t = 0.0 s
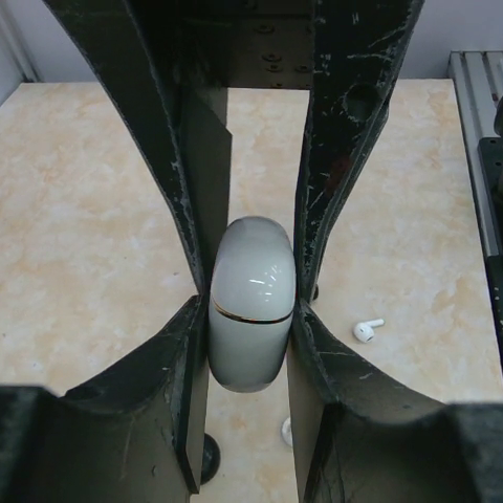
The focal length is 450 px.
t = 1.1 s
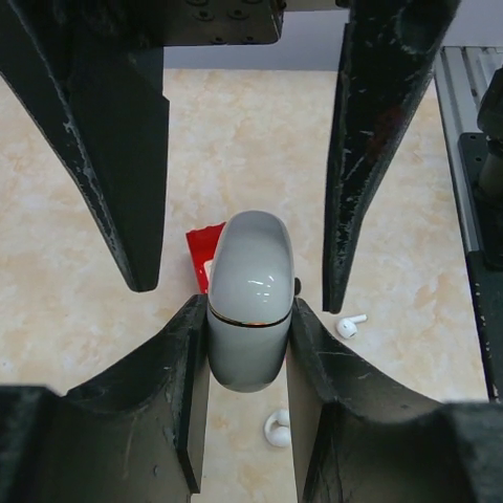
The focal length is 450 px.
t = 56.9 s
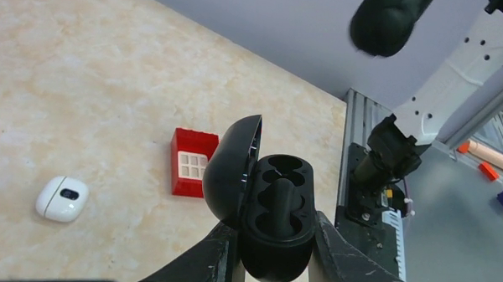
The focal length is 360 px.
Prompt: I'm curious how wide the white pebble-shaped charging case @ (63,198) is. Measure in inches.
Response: 1.8 inches.

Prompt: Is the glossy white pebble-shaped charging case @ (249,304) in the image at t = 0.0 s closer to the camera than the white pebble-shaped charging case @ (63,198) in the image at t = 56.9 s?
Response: Yes.

